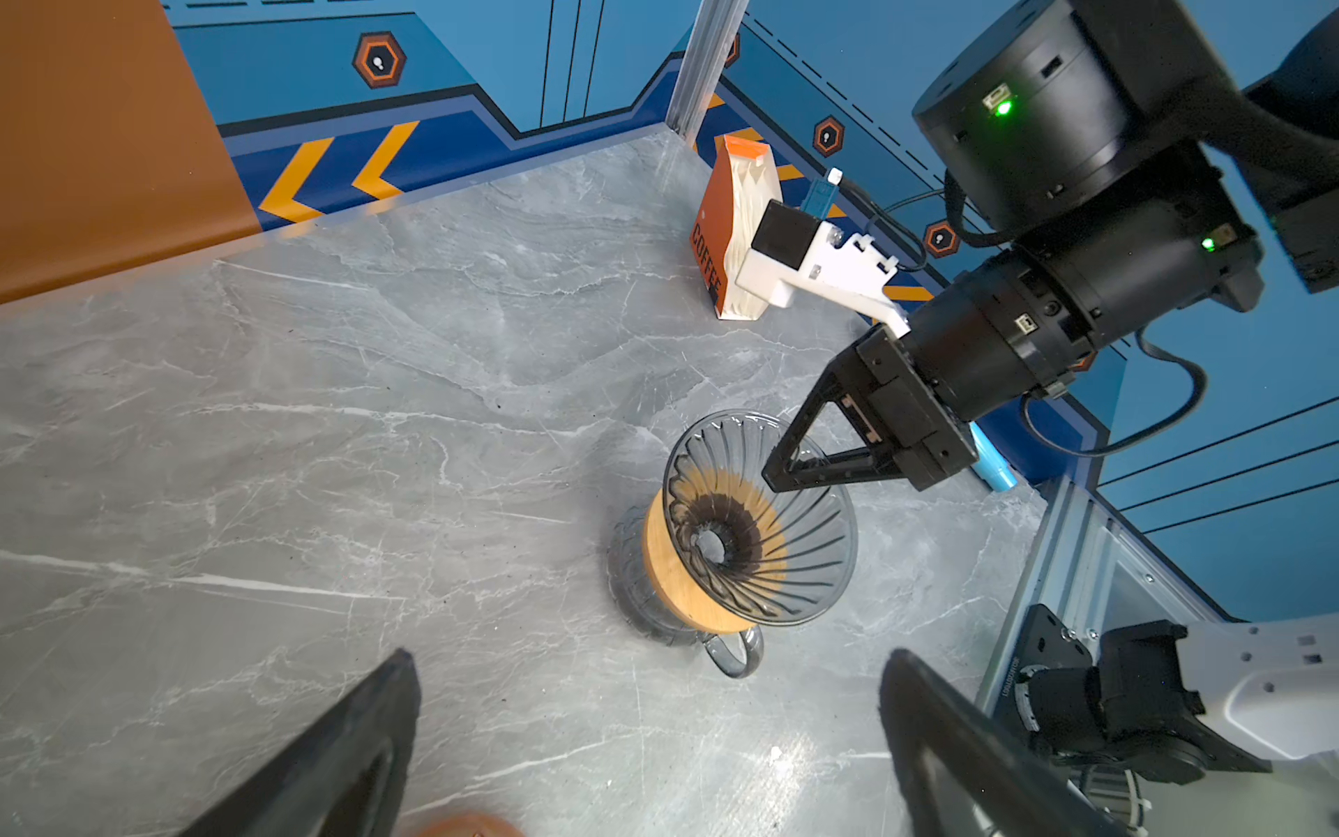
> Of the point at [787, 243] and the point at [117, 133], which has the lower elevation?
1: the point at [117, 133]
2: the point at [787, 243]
1
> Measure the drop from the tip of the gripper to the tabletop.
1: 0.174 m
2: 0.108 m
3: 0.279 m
3
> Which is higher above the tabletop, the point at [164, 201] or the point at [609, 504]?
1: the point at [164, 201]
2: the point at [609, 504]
1
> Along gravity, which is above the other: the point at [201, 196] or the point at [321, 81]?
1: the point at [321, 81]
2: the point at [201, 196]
1
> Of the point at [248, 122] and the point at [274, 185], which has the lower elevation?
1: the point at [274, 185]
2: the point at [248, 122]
1
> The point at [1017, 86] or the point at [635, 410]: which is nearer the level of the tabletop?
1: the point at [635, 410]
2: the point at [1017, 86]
1
